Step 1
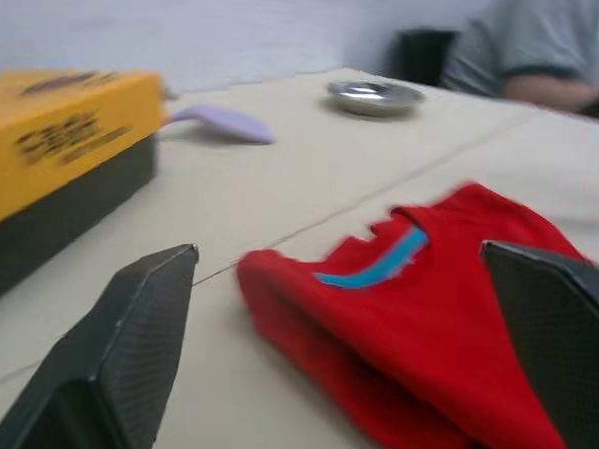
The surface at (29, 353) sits 7.1 in from the camera.
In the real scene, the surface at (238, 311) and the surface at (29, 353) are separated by 3.8 in, point to point.
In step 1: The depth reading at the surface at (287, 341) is 7.3 in.
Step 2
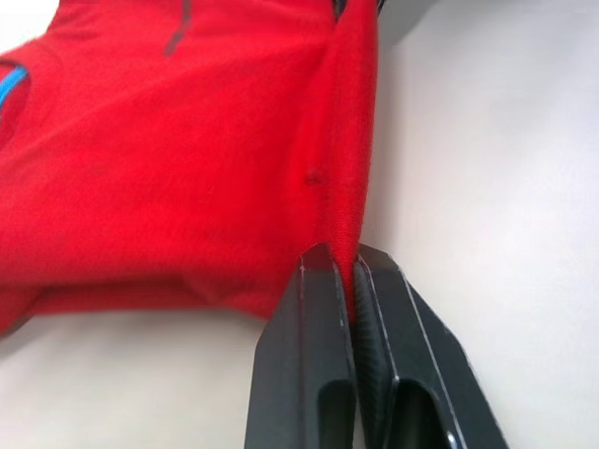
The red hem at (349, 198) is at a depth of 3.8 in.
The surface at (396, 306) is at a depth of 2.6 in.
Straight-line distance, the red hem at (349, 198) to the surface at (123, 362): 2.9 in.
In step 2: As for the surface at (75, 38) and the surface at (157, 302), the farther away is the surface at (75, 38).
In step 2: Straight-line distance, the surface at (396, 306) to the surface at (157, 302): 2.7 in.
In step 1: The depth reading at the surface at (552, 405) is 2.9 in.
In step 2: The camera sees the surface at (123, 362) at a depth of 4.2 in.
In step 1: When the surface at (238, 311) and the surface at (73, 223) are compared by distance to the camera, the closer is the surface at (238, 311).
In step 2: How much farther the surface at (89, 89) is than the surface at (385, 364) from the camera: 3.9 in.
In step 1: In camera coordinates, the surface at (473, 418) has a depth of 5.6 in.
